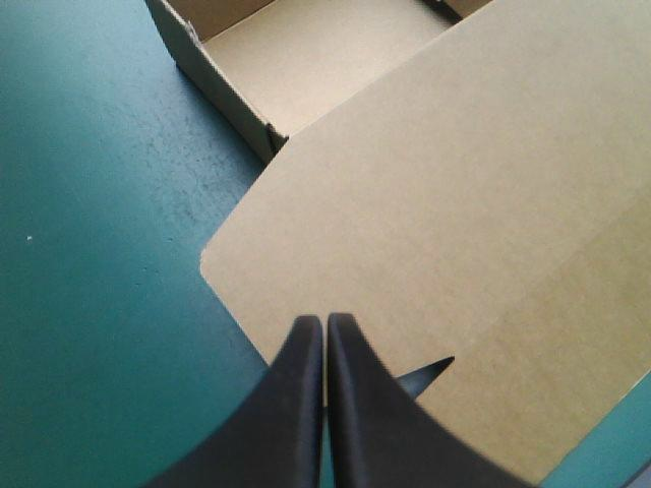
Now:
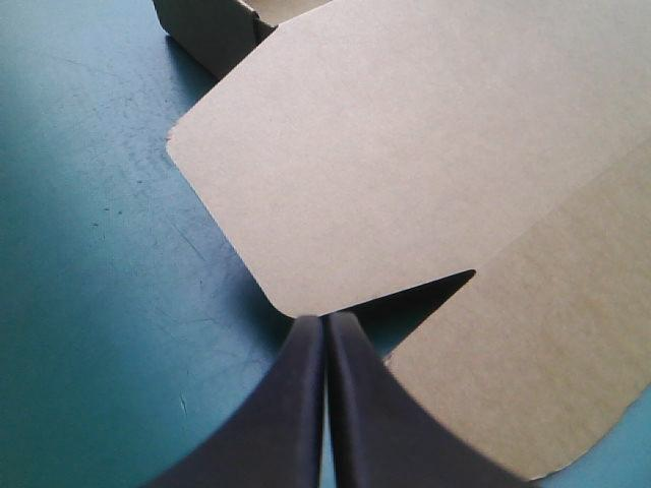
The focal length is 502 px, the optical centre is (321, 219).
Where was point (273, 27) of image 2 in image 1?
[284, 138]
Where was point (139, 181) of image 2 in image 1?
[170, 238]
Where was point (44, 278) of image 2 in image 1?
[103, 339]
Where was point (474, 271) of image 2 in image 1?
[453, 358]
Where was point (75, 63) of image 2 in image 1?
[93, 100]
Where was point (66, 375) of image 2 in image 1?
[135, 427]
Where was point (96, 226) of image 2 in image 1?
[139, 287]
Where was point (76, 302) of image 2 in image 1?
[133, 362]
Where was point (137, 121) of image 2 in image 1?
[161, 172]
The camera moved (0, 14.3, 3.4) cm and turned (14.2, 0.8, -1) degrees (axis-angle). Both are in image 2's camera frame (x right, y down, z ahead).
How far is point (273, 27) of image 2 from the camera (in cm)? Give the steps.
Same point in image 1: (284, 138)
Lens distortion: small
With the camera's turn undone = (284, 138) rotated by (-14.2, -0.8, 1) degrees = (278, 263)
Disparity in y = 263 - 27 = 236 px
Pixels from centre = 263 - 219 = 44 px
Depth = (focal length × move down - pixels from centre × move ahead) / disparity = (502 × 14.3 - 44 × 3.4) / 236 = (7178.6 - 149.6) / 236 = 7029 / 236 = 29.8 cm
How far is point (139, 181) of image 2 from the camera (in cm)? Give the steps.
Same point in image 1: (170, 238)
Lens distortion: small
With the camera's turn undone = (170, 238) rotated by (-14.2, -0.8, 1) degrees = (154, 364)
Disparity in y = 364 - 181 = 183 px
Pixels from centre = 364 - 219 = 145 px
Depth = (focal length × move down - pixels from centre × move ahead) / disparity = (502 × 14.3 - 145 × 3.4) / 183 = (7178.6 - 493) / 183 = 6685.6 / 183 = 36.5 cm
